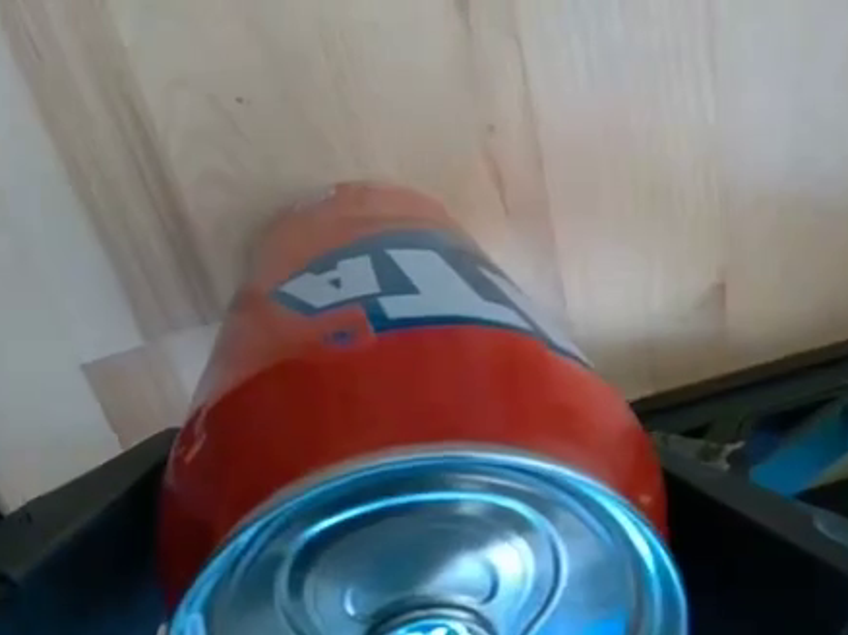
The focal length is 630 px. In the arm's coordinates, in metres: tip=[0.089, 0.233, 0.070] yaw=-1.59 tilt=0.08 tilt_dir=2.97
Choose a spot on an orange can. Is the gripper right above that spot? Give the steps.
Orange can: pixel (399, 436)
Going straight down, the gripper lands at: (408, 454)
Offset right in the image ≈ -0.006 m
Offset up in the image ≈ 0.027 m
Image right, in the arm's axes = (cos(yaw), sin(yaw)) = (cos(-1.59), sin(-1.59)) = (-0.019, -1.000)
Image up, in the arm's axes = (-sin(yaw), cos(yaw)) = (1.000, -0.019)
Move = offset right × image right + offset up × image up = -0.006 × (-0.019, -1.000) + 0.027 × (1.000, -0.019) = (0.027, 0.005) m
Goal = tip + move = (0.089, 0.233) + (0.027, 0.005) = (0.116, 0.238) m
Length of the move = √(0.027² + 0.005²) = 0.027 m
Lined up (within 0.02 m)? 0.027 ≥ 0.02, so no
